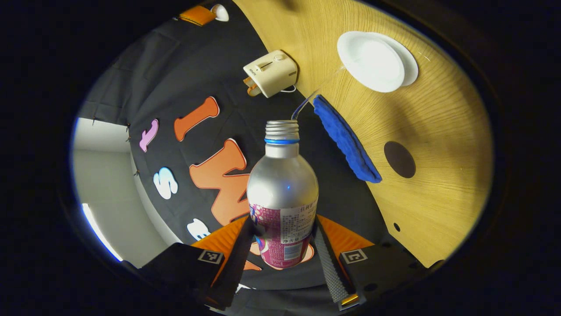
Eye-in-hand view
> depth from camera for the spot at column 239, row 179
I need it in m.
0.581 m.
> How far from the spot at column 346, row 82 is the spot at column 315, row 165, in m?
0.375 m.
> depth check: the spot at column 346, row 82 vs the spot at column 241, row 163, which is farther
The spot at column 241, row 163.
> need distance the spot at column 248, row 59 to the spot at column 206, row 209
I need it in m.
0.870 m.
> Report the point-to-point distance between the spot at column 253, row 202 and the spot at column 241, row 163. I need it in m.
0.502 m.
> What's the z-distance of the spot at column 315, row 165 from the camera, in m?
0.545 m.
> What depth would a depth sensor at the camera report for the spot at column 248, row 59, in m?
0.490 m.
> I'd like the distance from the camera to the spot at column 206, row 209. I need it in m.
0.606 m.
